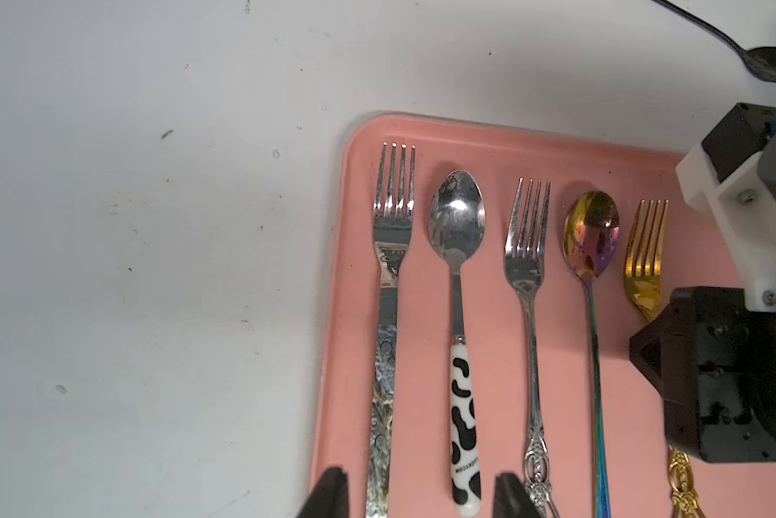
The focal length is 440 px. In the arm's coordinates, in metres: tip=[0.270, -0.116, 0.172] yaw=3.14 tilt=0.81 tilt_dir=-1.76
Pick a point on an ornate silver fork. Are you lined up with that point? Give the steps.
Ornate silver fork: at (526, 254)
Where the gripper would land if lowered vertically: (372, 432)
Error right in the image ≈ 0.097 m
Error up in the image ≈ 0.098 m
Image right, in the arm's axes = (cos(yaw), sin(yaw)) = (cos(3.14), sin(3.14)) = (-1.000, 0.002)
Image up, in the arm's axes = (-sin(yaw), cos(yaw)) = (-0.002, -1.000)
Move = error right · image right + error up · image up = 0.097 · (-1.000, 0.002) + 0.098 · (-0.002, -1.000) = (-0.097, -0.098) m
Goal = tip + move = (0.270, -0.116) + (-0.097, -0.098) = (0.173, -0.214) m
Distance to move = √((-0.097)² + (-0.098)²) = 0.138 m
Lined up (within 0.02 m)? 0.138 ≥ 0.02, so no
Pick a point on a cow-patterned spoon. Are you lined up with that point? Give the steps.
Cow-patterned spoon: at (458, 220)
Where the gripper would land if lowered vertically: (372, 432)
Error right in the image ≈ 0.048 m
Error up in the image ≈ 0.113 m
Image right, in the arm's axes = (cos(yaw), sin(yaw)) = (cos(3.14), sin(3.14)) = (-1.000, 0.002)
Image up, in the arm's axes = (-sin(yaw), cos(yaw)) = (-0.002, -1.000)
Move = error right · image right + error up · image up = 0.048 · (-1.000, 0.002) + 0.113 · (-0.002, -1.000) = (-0.048, -0.113) m
Goal = tip + move = (0.270, -0.116) + (-0.048, -0.113) = (0.222, -0.229) m
Distance to move = √((-0.048)² + (-0.113)²) = 0.123 m
Lined up (within 0.02 m)? 0.123 ≥ 0.02, so no
